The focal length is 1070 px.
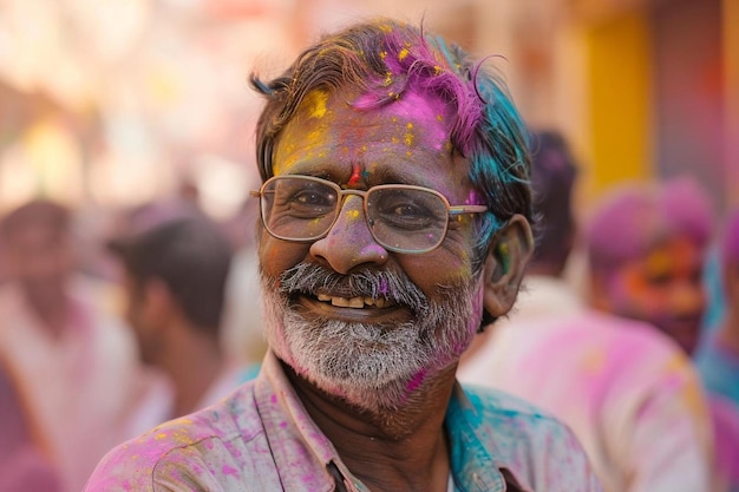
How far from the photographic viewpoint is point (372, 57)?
1.88 meters

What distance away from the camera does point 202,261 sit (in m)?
4.48

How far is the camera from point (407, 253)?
181 cm

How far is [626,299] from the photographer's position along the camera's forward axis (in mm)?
4523

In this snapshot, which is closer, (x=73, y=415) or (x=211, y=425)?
(x=211, y=425)

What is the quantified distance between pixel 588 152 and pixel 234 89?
188 inches

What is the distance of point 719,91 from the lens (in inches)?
348

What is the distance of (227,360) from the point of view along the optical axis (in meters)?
4.69

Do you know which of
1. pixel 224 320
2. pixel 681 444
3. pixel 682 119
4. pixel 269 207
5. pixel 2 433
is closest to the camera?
pixel 269 207

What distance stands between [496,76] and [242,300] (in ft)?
11.2

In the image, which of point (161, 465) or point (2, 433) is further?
point (2, 433)

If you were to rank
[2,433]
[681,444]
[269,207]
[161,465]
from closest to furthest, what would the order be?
[161,465]
[269,207]
[681,444]
[2,433]

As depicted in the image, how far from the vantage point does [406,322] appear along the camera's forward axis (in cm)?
183

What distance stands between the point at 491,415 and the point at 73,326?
3.31 metres

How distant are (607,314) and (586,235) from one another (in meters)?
0.40

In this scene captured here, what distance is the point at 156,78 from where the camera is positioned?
1148 cm

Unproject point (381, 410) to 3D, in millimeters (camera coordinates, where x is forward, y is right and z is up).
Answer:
(1886, 22, -289)

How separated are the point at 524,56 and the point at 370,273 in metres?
14.5

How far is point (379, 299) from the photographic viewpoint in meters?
1.80

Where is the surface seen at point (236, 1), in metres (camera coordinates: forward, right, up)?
(12.26, -1.52, 2.79)

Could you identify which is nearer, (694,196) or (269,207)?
(269,207)

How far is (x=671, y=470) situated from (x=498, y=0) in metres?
12.5

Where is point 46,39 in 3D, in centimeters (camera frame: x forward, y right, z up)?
(742, -223, 143)
